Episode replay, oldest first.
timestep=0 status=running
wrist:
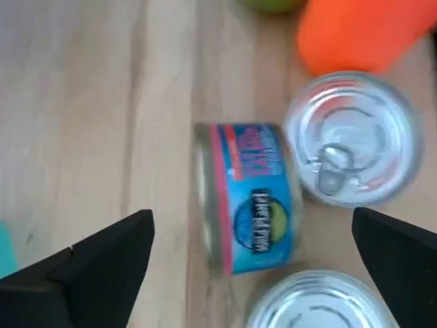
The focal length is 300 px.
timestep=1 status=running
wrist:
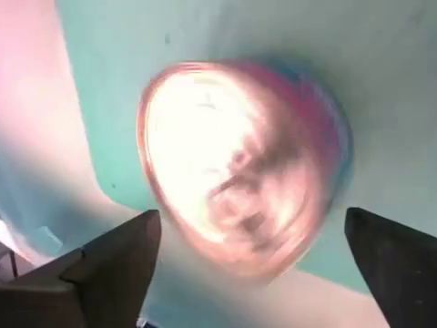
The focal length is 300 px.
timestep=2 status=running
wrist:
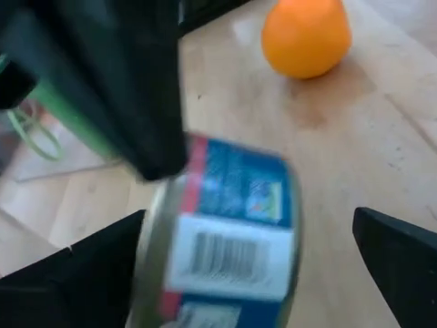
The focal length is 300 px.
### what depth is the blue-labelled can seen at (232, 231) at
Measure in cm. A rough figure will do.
Approx. 8 cm.

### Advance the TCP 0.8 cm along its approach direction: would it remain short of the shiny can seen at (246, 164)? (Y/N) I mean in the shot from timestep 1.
Y.

